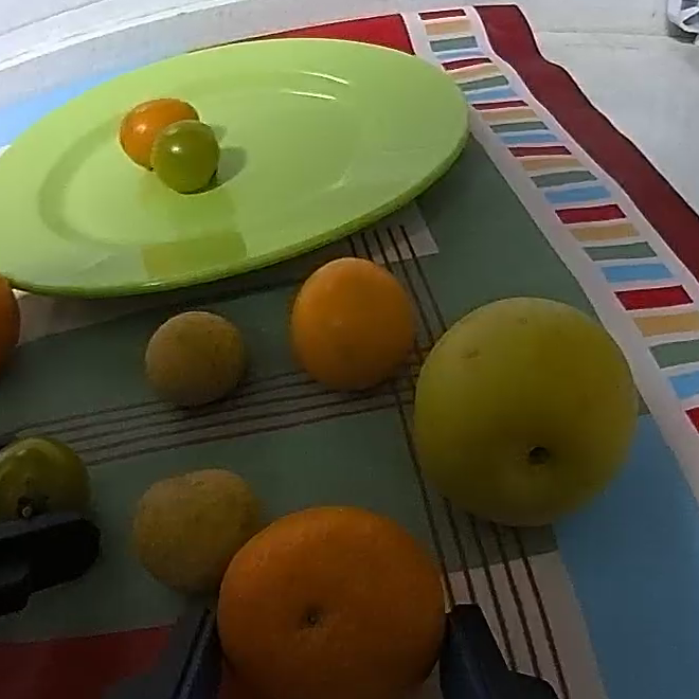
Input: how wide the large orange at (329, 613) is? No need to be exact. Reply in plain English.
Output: Close to 4 centimeters.
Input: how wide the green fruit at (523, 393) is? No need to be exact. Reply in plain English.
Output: Close to 5 centimeters.
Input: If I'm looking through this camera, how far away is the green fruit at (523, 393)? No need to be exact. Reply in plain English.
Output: I'd say 12 centimeters.
